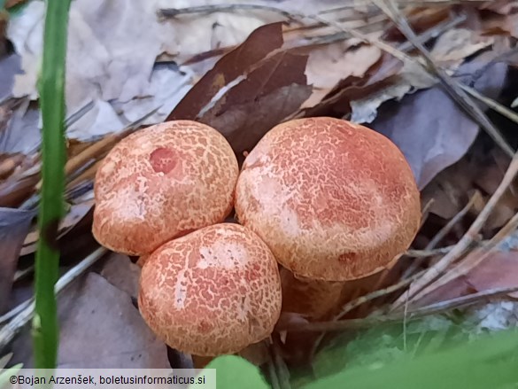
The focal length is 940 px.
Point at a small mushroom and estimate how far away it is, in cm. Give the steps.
Position in the image: (329, 200)
Opposite edges: (246, 158), (409, 245)
Apparent size = √((409 - 246)² + (245 - 158)²) = 185 px
Physical size ≈ 4.1 cm
Distance from the camera = focal length × physical size / apparent size = 940 × 4.1 / 185 = 20.8 cm
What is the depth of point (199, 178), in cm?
21.0
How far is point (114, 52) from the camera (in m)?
0.287
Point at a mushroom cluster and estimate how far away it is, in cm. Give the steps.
Position in the image: (279, 231)
Opposite edges: (104, 245), (417, 197)
Apparent size = √((417 - 104)² + (245 - 197)²) = 317 px
Physical size ≈ 7.0 cm
Distance from the camera = focal length × physical size / apparent size = 940 × 7.0 / 317 = 20.8 cm
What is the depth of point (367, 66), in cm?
27.0
